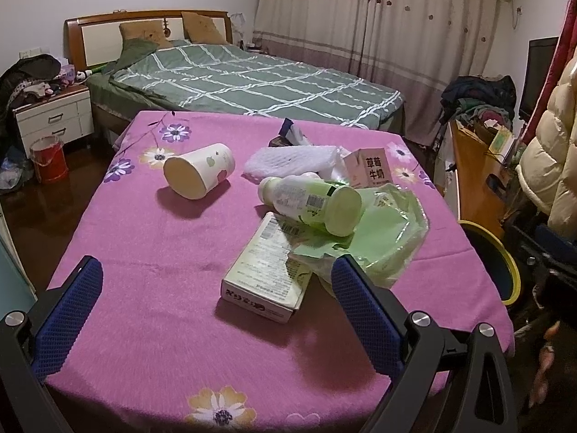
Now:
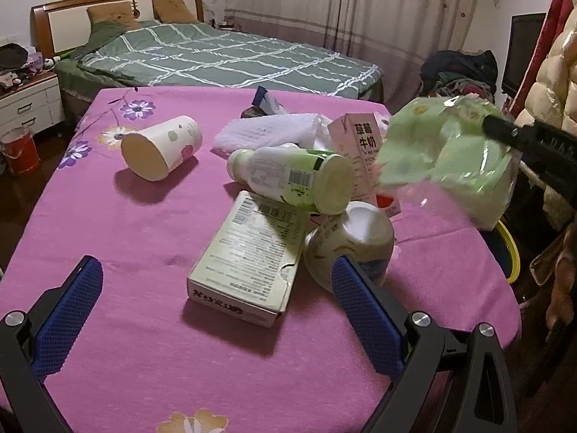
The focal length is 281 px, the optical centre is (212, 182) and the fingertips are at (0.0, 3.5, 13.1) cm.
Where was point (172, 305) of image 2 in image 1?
[205, 302]
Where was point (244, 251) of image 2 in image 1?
[268, 260]
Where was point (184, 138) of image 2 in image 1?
[220, 164]
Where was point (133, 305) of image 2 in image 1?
[171, 300]
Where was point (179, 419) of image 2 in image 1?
[207, 393]
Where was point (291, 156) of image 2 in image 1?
[311, 184]
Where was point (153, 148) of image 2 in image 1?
[194, 171]
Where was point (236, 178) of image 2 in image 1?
[265, 201]
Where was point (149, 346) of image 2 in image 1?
[183, 333]
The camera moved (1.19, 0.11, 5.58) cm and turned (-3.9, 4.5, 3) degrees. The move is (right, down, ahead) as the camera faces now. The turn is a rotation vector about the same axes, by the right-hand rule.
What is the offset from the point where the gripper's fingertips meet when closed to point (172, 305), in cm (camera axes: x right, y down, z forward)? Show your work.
Same point in image 1: (205, 302)
Lens distortion: small
With the camera's turn undone = (205, 302) rotated by (3.9, -4.5, -3) degrees = (189, 281)
Parallax in y = 281 − 305 = -24 px
Pixels from centre = 281 − 182 = 99 px
Depth = (focal length × move down − pixels from centre × move ahead) ÷ parallax = (281 × 0.11 − 99 × 5.58) ÷ (-24) = (30.91 − 552.42) ÷ (-24) = -521.51 ÷ (-24) = 21.7 cm
Right of the camera ≈ -3.3 cm
Down from the camera ≈ 10.2 cm
Offset = (right, down, depth) − fingertips = (-3.3, 10.2, 21.7) − (0.0, 3.5, 13.1) = (-3.3, 6.7, 8.6) cm
Between the fingers? no
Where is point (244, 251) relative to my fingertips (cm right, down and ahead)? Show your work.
Same point in image 1: (268, 260)
Lens distortion: too large to triangulate
Estimated depth ≈ 22.5 cm
Right of the camera ≈ 2.6 cm
Down from the camera ≈ 5.7 cm
Offset = (right, down, depth) − fingertips = (2.6, 5.7, 22.5) − (0.0, 3.5, 13.1) = (2.6, 2.2, 9.4) cm
Between the fingers? no
